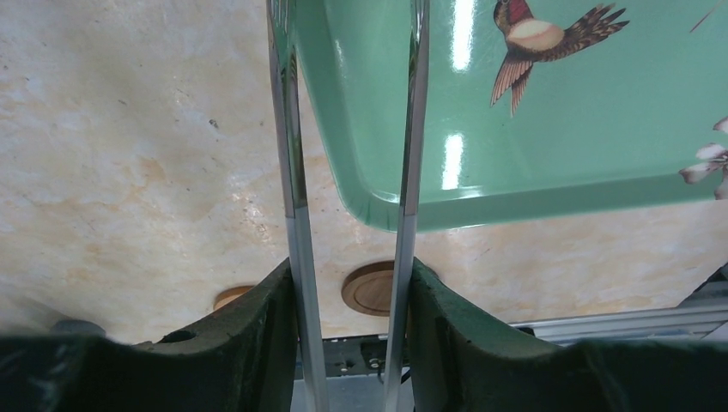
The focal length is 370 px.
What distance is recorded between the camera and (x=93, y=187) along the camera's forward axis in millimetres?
231

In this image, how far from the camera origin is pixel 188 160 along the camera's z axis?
21.7 cm

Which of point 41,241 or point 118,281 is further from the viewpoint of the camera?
point 118,281

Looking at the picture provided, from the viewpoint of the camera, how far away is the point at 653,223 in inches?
11.00

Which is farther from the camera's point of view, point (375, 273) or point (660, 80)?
point (375, 273)

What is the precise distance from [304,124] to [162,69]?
0.07m

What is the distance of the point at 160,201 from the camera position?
0.798 feet

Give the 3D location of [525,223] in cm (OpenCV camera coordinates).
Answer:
(12.0, 1.1, 27.5)

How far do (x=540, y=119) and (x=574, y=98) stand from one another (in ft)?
0.06

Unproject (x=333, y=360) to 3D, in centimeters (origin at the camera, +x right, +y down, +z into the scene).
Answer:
(-3.9, 19.0, 46.4)

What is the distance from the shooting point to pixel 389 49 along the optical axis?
0.17 metres

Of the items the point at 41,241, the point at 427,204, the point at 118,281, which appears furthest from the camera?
the point at 118,281

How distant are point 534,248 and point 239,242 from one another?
0.23 metres

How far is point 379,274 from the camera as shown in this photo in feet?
1.02

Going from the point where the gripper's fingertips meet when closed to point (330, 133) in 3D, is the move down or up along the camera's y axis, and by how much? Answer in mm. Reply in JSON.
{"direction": "up", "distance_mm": 59}

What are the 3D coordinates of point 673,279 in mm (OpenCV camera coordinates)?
(292, 67, 346)

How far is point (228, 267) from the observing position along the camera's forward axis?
30.6 centimetres

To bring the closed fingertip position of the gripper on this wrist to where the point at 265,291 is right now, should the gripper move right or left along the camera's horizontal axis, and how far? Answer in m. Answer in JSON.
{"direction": "left", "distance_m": 0.023}

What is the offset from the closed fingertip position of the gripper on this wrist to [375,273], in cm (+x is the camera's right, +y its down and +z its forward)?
(1.3, 3.3, 16.1)

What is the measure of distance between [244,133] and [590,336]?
0.46 metres

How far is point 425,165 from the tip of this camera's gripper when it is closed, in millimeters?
95

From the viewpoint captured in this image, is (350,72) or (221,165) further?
(221,165)

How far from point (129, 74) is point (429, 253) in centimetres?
23.1

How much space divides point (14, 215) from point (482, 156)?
311 millimetres

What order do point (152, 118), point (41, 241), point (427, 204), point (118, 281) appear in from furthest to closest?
point (118, 281)
point (41, 241)
point (427, 204)
point (152, 118)

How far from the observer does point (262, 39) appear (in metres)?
0.17

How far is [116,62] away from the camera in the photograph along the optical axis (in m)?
0.17
